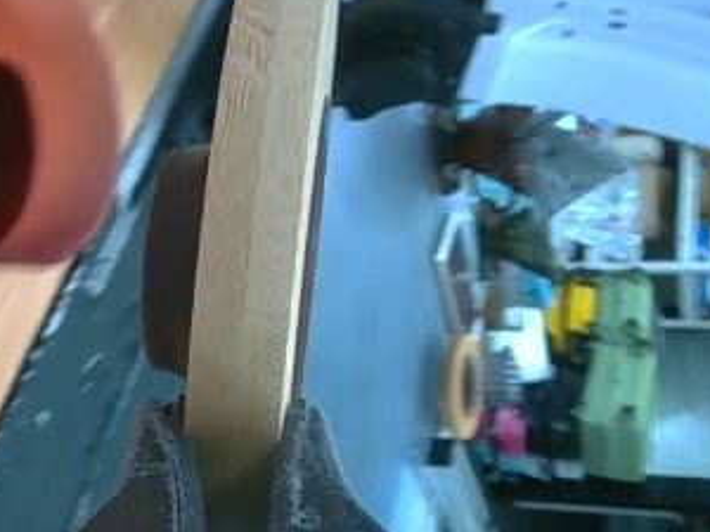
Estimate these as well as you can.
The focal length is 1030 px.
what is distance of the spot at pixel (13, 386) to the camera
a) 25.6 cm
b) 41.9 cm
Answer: b) 41.9 cm
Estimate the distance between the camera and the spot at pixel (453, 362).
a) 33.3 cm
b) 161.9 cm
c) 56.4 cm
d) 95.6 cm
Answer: d) 95.6 cm
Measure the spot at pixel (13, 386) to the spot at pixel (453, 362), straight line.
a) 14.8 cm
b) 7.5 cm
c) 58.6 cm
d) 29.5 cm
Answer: c) 58.6 cm
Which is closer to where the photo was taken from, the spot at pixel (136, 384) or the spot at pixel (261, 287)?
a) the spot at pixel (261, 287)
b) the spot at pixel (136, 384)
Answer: a) the spot at pixel (261, 287)
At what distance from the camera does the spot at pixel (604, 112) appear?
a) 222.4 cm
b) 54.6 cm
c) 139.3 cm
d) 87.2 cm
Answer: b) 54.6 cm
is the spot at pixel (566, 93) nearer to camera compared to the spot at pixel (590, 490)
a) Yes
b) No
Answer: a) Yes
